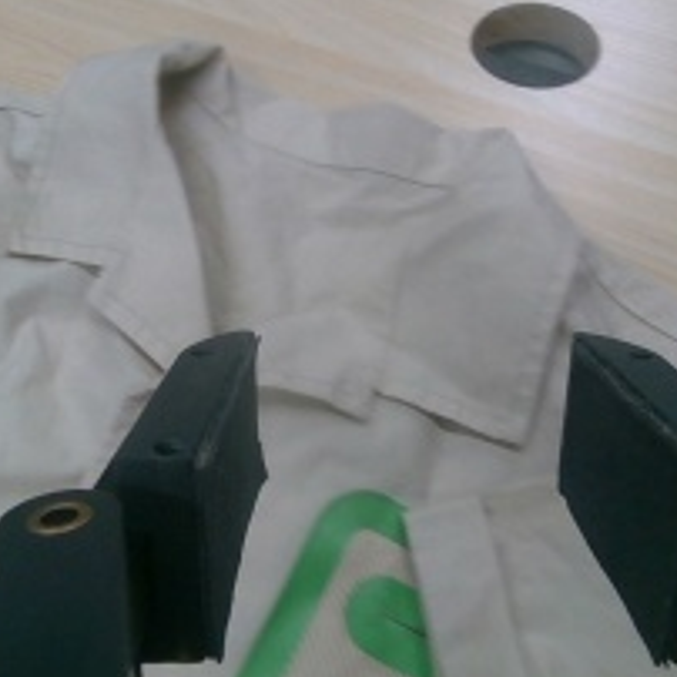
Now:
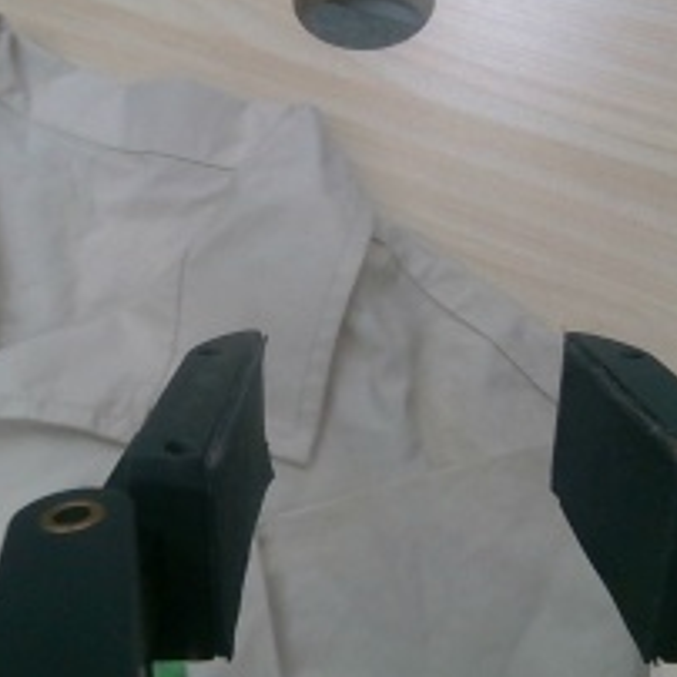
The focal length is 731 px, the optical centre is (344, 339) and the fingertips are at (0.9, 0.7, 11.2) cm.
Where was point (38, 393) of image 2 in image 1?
[283, 368]
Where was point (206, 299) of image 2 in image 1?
[424, 295]
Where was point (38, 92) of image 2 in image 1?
[248, 115]
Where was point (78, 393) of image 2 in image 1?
[316, 370]
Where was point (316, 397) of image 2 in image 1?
[533, 384]
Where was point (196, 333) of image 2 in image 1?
[414, 325]
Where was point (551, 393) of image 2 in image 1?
out of view
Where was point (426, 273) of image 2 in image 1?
[617, 282]
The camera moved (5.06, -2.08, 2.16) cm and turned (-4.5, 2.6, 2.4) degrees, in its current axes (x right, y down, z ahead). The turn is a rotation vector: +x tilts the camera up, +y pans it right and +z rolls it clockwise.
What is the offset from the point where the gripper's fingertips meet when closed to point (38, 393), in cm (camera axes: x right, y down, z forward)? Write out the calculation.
Same point in image 1: (283, 368)
Lens distortion: small
Corrected for the turn = (283, 368) rotated by (4.5, -2.6, -2.4) degrees = (250, 314)
Disparity in x = 250 - 38 = 212 px
Pixels from centre = 250 - 344 = -94 px
Depth = (focal length × move right - pixels from centre × move ahead) / disparity = (731 × 5.06 - (-94) × 2.16) / 212 = (3698.86 - (-203.04)) / 212 = 3901.9 / 212 = 18.4 cm
Right of the camera = (x - centre x) × depth / focal length = (38 - 344) × 18.4 / 731 = -7.7 cm
Down from the camera = (y - centre y) × depth / focal length = (393 - 339) × 18.4 / 731 = 1.4 cm
From the fingertips = (right, down, depth) - fingertips = (-7.7, 1.4, 18.4) - (0.9, 0.7, 11.2) = (-8.6, 0.7, 7.2) cm
Would the fingertips close on that exact spot? no
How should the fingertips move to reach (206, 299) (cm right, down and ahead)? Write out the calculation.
Same point in image 1: (424, 295)
Lens distortion: small
Corrected for the turn = (424, 295) rotated by (4.5, -2.6, -2.4) degrees = (388, 235)
Disparity in x = 388 - 206 = 182 px
Pixels from centre = 388 - 344 = 44 px
Depth = (focal length × move right - pixels from centre × move ahead) / disparity = (731 × 5.06 - 44 × 2.16) / 182 = (3698.86 - 95.04) / 182 = 3603.82 / 182 = 19.8 cm
Right of the camera = (x - centre x) × depth / focal length = (206 - 344) × 19.8 / 731 = -3.7 cm
Down from the camera = (y - centre y) × depth / focal length = (299 - 339) × 19.8 / 731 = -1.1 cm
From the fingertips = (right, down, depth) - fingertips = (-3.7, -1.1, 19.8) - (0.9, 0.7, 11.2) = (-4.6, -1.8, 8.6) cm
Would the fingertips close on that exact spot? no
